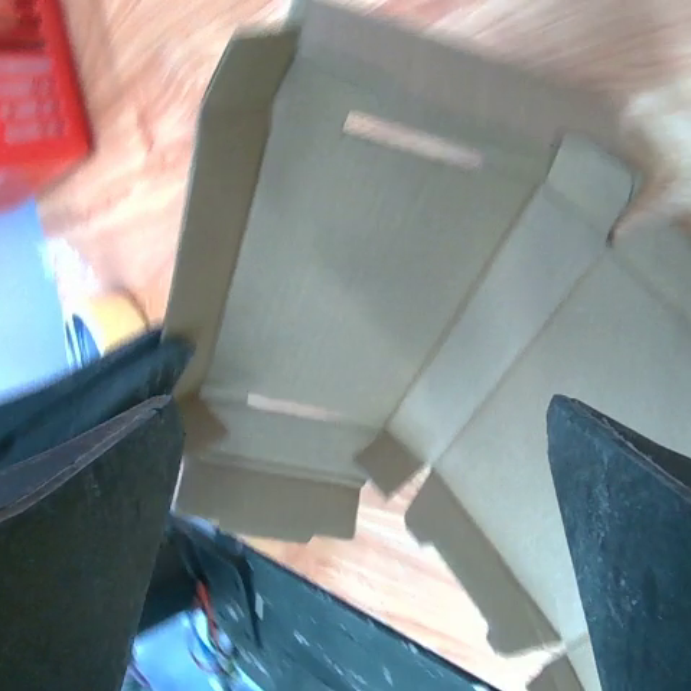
How far must the jaws travel forward to reach the level of the box near [408, 295]?
A. 6.7 cm
B. 4.3 cm
A. 6.7 cm
State whether the box near [408, 295] appears left or right of the gripper.
A. right
B. left
A. right
